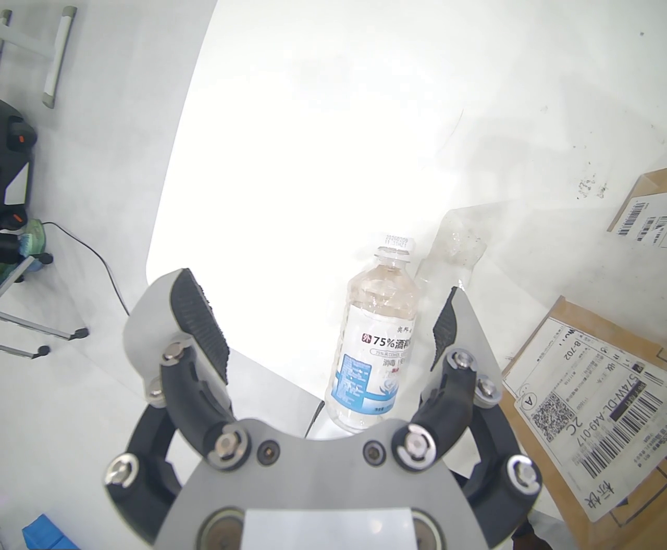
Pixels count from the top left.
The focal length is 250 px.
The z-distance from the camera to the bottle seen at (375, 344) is 20.2 cm.
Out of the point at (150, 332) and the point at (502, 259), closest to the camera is the point at (150, 332).
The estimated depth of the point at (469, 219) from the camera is 22.4 cm.
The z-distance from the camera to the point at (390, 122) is 22.5 cm.
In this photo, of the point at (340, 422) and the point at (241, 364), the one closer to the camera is the point at (340, 422).
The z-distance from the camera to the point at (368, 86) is 22.3 cm.
